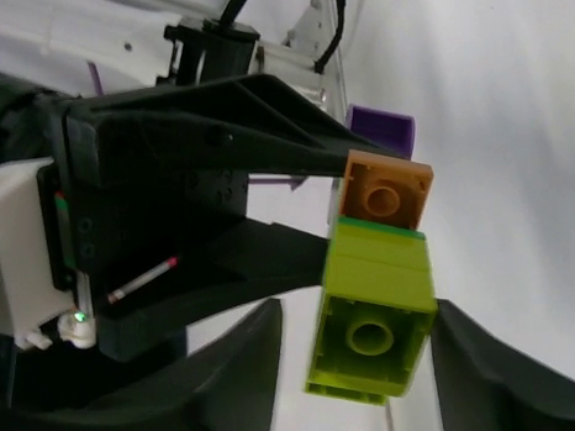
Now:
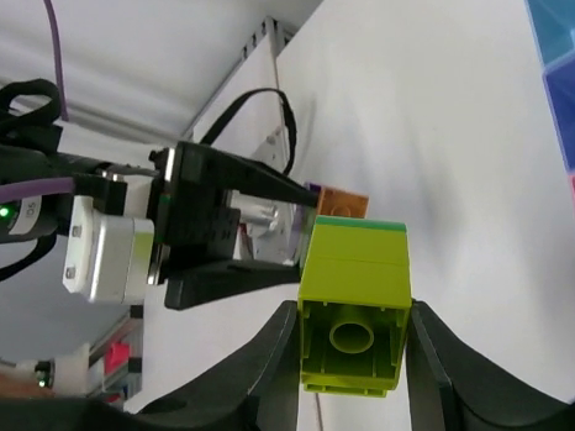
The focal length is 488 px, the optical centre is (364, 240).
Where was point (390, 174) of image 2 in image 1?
[471, 38]
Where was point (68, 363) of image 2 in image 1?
hidden
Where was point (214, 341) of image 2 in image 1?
hidden
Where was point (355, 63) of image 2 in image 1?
out of view
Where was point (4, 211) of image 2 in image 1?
out of view
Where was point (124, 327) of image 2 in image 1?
hidden
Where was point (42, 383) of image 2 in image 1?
hidden
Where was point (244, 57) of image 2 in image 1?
out of view
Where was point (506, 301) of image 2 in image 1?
out of view
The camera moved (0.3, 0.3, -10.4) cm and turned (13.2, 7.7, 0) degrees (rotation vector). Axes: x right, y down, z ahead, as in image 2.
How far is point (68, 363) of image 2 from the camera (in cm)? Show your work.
In image 1: hidden, so can't triangulate
Estimated depth ≈ 109.5 cm
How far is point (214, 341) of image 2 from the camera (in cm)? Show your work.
In image 1: hidden, so can't triangulate
Estimated depth ≈ 72.3 cm
